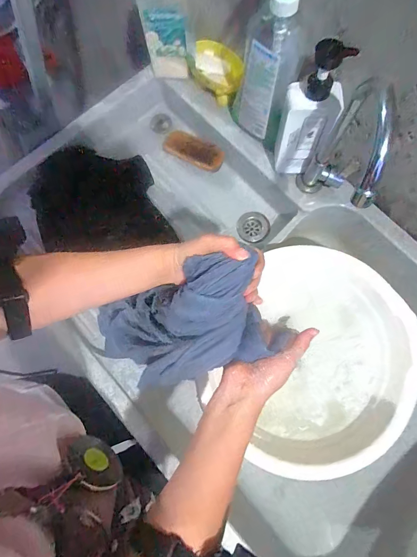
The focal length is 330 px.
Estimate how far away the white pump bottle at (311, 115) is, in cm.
51.0
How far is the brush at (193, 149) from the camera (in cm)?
69.0
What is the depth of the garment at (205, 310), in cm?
43.4
